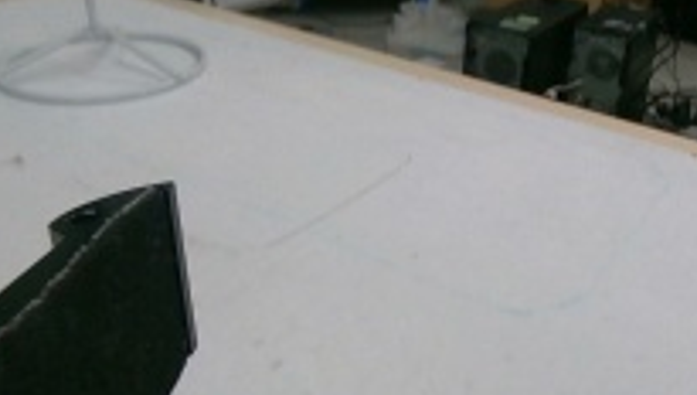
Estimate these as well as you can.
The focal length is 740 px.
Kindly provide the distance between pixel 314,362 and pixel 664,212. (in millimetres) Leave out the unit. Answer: 199
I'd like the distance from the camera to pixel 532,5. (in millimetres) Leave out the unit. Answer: 1830
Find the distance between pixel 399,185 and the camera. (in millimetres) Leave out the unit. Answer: 389
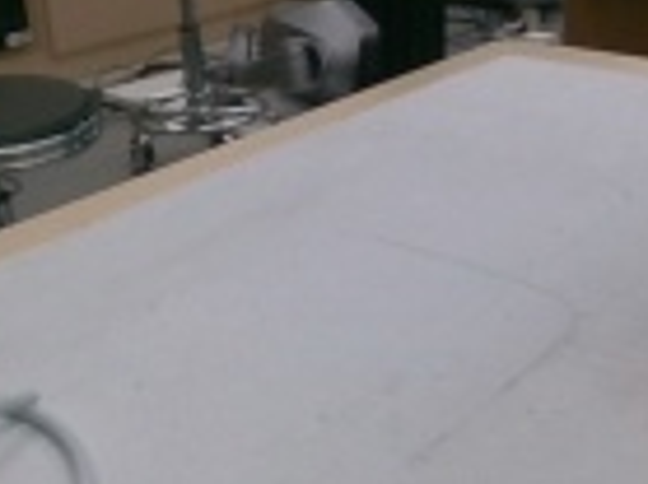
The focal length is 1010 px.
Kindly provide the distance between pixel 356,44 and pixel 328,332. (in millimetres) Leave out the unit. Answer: 2235
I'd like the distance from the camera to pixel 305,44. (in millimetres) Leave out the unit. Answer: 2550
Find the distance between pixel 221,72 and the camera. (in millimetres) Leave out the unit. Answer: 2709
